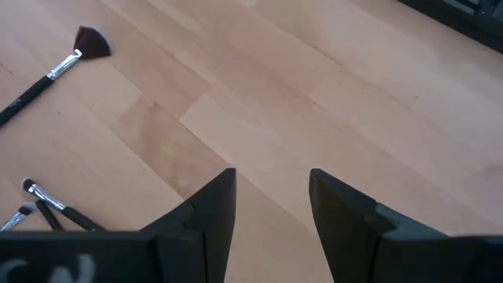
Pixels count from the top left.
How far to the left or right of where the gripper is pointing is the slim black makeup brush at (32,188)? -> 20.5 centimeters to the left
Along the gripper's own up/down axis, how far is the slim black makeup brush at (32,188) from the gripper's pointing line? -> 6.2 centimeters down
